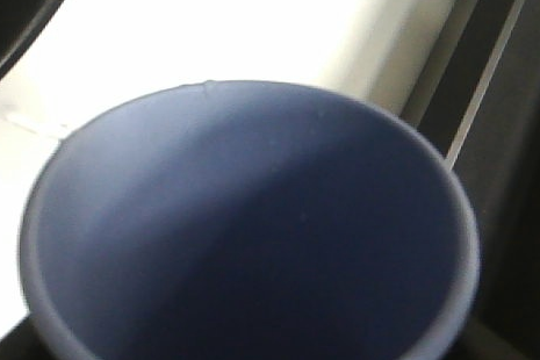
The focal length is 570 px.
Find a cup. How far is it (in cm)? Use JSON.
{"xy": [250, 281], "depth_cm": 15.7}
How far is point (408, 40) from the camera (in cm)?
40.5
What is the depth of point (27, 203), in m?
0.10
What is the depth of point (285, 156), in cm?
13.7
